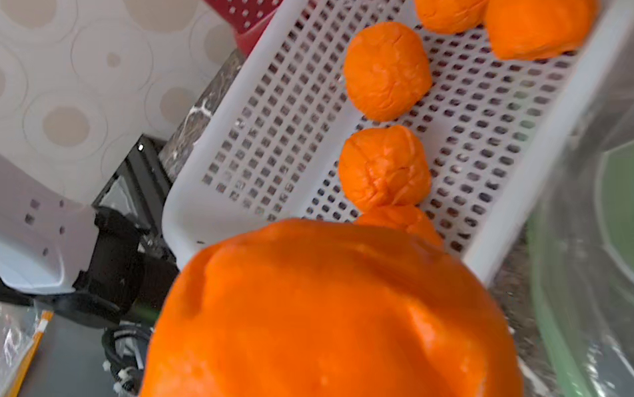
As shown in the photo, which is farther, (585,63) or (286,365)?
(585,63)

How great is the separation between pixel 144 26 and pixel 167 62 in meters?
0.055

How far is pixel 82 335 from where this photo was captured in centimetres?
57.8

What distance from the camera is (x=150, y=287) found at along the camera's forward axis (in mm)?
425

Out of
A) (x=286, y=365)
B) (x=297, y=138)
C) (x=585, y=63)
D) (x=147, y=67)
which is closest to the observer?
(x=286, y=365)

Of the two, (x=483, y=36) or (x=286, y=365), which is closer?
(x=286, y=365)

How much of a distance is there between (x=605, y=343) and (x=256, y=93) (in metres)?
0.296

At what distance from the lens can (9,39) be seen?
56.3 centimetres

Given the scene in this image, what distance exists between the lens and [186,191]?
36.9 centimetres

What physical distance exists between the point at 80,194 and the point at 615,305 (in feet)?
2.296

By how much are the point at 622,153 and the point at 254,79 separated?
0.892 ft

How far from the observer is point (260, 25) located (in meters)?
0.527

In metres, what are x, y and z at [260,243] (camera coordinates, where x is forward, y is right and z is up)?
(0.080, -0.010, -0.007)

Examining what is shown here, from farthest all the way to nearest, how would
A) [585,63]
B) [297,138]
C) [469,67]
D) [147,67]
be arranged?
[147,67] > [297,138] > [469,67] > [585,63]

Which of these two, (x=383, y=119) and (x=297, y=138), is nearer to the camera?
(x=383, y=119)

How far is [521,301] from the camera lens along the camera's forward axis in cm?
27.7

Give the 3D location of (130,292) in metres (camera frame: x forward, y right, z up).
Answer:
(0.405, -0.165, -0.078)

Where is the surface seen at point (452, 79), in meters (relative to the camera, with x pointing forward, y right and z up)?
(0.372, 0.115, 0.094)

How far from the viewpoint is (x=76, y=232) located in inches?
13.84

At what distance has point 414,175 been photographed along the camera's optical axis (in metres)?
0.315

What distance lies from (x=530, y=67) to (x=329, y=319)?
32.1cm

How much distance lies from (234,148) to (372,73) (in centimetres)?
12.9

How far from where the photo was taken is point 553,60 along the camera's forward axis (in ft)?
1.047
